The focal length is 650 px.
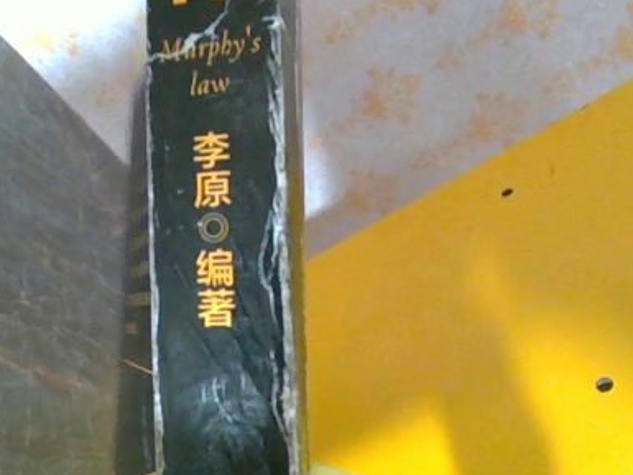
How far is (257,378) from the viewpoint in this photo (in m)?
0.058

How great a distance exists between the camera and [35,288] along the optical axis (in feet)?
1.295

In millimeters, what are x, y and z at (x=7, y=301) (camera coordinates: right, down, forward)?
(-185, 38, 368)

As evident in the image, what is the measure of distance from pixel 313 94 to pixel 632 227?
12.62 inches

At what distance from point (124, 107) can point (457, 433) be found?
0.406 m

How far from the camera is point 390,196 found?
2.011 feet

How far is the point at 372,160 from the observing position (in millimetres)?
589

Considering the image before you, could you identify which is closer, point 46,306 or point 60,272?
point 46,306

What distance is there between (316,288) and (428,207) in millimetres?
79

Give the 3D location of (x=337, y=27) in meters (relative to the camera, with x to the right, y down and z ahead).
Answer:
(0.016, -0.165, 0.519)

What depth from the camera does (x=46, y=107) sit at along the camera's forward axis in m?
0.504

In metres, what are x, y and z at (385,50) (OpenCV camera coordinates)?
(0.054, -0.150, 0.533)

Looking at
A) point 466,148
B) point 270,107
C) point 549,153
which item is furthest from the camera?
point 466,148

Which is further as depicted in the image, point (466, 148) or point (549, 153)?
point (466, 148)

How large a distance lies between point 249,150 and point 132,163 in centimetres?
54.0

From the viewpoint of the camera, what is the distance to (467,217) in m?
0.347

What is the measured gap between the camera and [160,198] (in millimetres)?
61

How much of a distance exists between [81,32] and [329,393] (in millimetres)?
362

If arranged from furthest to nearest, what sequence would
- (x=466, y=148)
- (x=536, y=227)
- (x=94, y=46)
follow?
(x=466, y=148) → (x=94, y=46) → (x=536, y=227)

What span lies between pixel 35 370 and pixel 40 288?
0.195ft

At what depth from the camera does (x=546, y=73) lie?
55.2cm

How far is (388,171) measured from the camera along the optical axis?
59.7cm

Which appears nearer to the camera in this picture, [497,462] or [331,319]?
[497,462]
